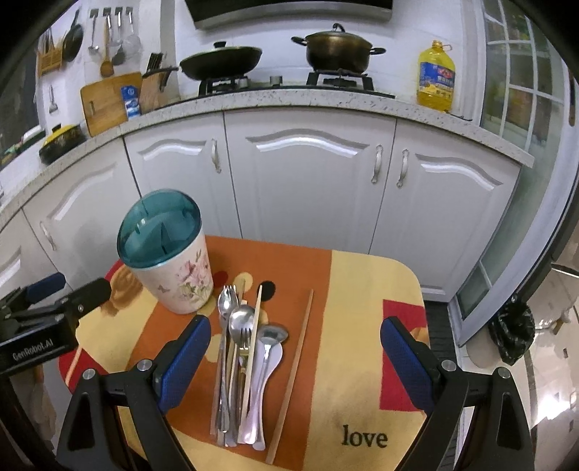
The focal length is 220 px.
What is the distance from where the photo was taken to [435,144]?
42.4cm

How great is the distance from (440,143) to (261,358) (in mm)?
606

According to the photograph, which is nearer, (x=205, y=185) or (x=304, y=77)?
(x=205, y=185)

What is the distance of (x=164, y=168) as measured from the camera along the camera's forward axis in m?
0.639

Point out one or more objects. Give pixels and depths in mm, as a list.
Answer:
- orange-and-yellow patterned cloth [366,290]: 322 mm

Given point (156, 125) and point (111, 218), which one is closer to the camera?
point (156, 125)

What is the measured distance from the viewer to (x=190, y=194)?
70.1 cm

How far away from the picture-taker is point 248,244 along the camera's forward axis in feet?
1.315

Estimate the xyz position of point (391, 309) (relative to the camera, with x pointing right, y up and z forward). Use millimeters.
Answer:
(144, -75, 296)

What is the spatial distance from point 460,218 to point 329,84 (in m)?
0.619

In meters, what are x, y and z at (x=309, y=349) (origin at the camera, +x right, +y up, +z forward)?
(0.022, -0.113, 0.259)

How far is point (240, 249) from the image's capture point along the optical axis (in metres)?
0.392

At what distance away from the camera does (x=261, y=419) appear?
7.37 inches

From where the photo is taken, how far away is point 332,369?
0.238m

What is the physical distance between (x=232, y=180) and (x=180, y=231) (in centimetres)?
40.1

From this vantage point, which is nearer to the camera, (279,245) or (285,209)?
(279,245)

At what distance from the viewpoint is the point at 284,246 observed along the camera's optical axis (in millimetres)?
395

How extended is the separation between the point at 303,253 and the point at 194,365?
308mm
